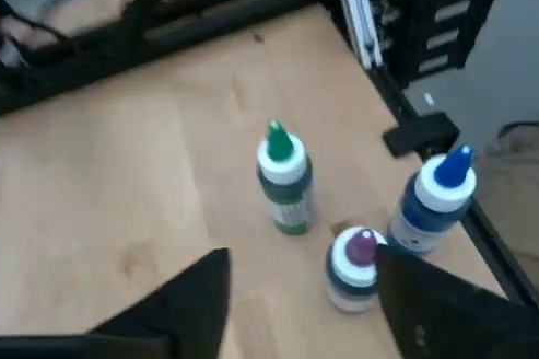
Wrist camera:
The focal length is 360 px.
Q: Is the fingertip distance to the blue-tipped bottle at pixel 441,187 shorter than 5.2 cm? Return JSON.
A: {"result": false}
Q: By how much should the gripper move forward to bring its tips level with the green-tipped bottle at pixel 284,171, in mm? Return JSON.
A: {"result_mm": 86}
